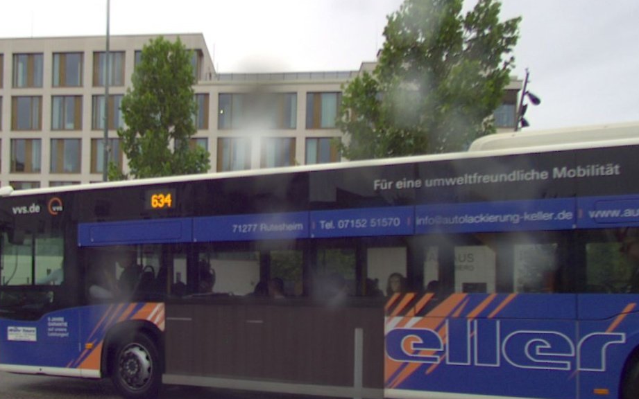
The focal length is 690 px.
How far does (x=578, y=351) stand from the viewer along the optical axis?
709 cm

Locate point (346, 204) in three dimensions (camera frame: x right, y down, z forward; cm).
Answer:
(27, 6, 781)

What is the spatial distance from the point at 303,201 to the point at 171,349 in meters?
2.38

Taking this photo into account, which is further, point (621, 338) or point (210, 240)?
point (210, 240)

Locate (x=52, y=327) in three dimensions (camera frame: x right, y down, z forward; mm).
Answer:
(-3546, 1643, 8707)

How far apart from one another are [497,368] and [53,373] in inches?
216

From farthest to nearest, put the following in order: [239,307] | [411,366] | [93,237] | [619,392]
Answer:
[93,237] > [239,307] > [411,366] > [619,392]

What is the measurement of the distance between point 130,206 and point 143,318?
4.59 feet

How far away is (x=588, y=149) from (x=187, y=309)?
14.9ft

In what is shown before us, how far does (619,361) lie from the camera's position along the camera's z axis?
23.0 ft

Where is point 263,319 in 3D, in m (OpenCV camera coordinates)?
(-0.64, 1.34, 7.92)

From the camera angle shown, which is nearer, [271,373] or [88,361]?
[271,373]

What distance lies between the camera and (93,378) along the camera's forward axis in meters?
8.51

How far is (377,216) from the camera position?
774 centimetres

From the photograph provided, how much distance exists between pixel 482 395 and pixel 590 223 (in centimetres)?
191

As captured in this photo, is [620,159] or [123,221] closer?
[620,159]

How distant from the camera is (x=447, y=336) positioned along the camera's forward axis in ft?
24.4

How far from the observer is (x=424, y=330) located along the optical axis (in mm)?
7492

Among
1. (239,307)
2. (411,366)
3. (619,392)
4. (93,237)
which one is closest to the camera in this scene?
(619,392)

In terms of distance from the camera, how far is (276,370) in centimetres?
785

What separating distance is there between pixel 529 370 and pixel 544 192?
5.60 ft

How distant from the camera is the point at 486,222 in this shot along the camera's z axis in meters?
7.43

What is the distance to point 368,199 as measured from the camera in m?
7.82
